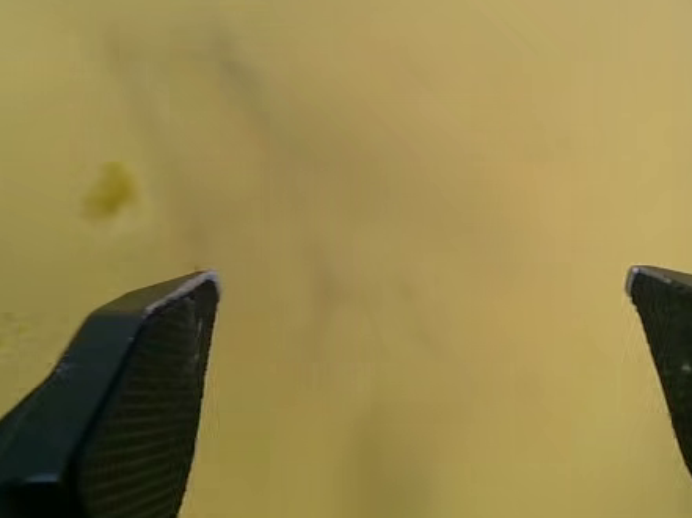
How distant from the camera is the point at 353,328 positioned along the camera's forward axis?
0.462 ft

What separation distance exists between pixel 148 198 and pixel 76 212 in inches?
0.63

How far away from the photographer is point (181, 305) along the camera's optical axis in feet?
0.28

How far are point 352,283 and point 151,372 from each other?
0.08 metres

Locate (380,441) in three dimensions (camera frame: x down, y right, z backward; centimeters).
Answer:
(3.7, 0.7, -12.6)

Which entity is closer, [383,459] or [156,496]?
[156,496]

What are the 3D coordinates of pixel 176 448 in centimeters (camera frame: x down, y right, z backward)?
(2.5, -2.2, -8.2)

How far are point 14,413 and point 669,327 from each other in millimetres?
87

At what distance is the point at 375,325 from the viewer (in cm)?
14.2

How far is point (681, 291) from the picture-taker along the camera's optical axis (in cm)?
8.6

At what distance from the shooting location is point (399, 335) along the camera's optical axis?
0.465ft

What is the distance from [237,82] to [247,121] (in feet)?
0.04

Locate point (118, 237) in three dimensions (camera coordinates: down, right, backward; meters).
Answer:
(-0.005, -0.051, -0.139)

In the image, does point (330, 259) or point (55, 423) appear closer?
point (55, 423)

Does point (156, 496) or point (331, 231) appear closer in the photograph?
point (156, 496)

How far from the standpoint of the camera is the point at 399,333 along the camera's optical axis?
0.14 meters

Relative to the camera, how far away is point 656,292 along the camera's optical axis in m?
0.09

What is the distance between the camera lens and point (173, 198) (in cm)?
14.7

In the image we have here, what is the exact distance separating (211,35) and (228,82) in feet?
0.06

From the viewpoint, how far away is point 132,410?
2.69 inches
